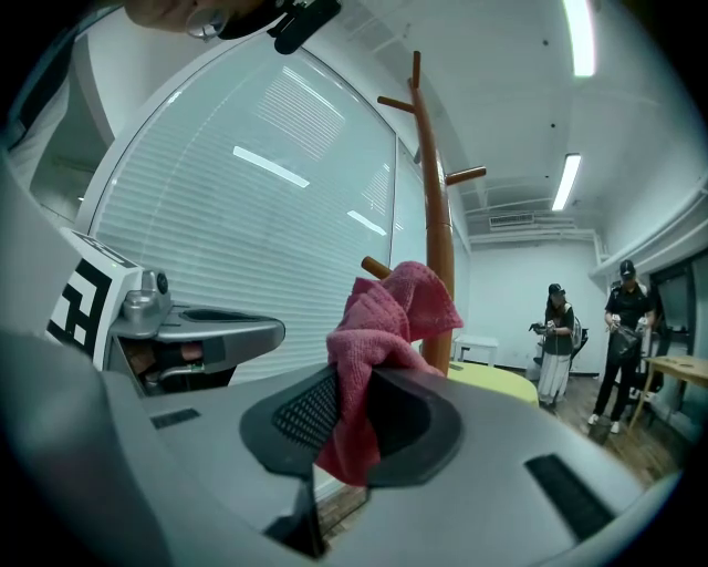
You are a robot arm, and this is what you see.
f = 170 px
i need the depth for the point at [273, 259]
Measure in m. 0.469 metres
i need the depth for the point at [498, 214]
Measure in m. 2.425 metres
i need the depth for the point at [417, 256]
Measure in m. 1.110 metres
